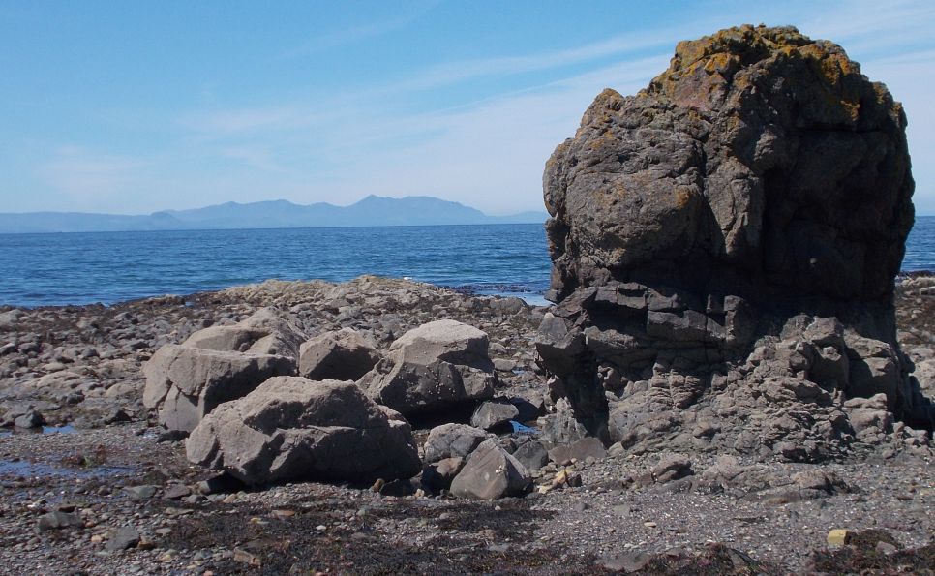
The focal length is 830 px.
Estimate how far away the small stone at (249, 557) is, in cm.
869.5
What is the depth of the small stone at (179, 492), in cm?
1137.5
